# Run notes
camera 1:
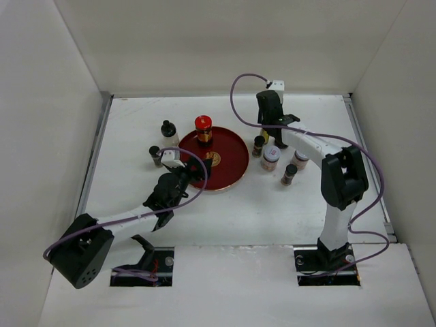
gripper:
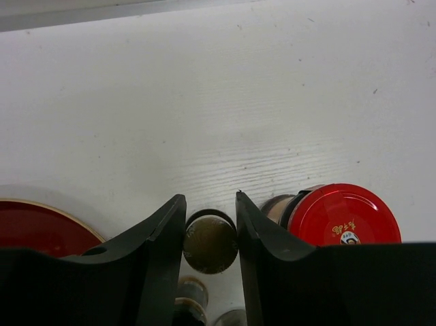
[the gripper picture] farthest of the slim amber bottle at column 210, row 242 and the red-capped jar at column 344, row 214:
the red-capped jar
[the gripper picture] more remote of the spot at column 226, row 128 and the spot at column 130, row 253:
the spot at column 226, row 128
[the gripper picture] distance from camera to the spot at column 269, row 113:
305 mm
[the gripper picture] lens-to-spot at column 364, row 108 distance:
311 mm
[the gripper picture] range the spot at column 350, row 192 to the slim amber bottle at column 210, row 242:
90 mm
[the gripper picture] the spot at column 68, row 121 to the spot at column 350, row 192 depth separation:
137 mm
